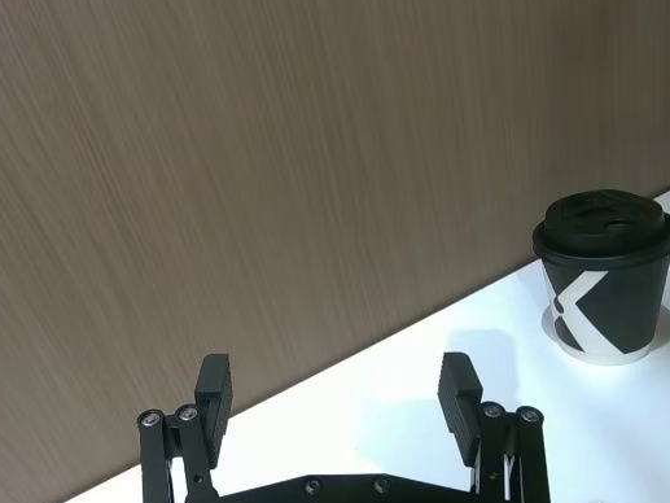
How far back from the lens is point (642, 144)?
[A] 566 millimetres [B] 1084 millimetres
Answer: [A] 566 millimetres
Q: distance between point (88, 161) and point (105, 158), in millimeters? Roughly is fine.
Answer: 10 millimetres
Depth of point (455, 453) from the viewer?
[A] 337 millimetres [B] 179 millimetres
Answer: [A] 337 millimetres
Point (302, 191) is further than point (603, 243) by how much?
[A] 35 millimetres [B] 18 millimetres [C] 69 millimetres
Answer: [C] 69 millimetres
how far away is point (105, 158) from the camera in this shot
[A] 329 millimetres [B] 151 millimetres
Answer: [A] 329 millimetres
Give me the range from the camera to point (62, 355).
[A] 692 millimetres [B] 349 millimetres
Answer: [B] 349 millimetres
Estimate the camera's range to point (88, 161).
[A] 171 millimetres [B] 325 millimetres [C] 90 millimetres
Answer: [B] 325 millimetres
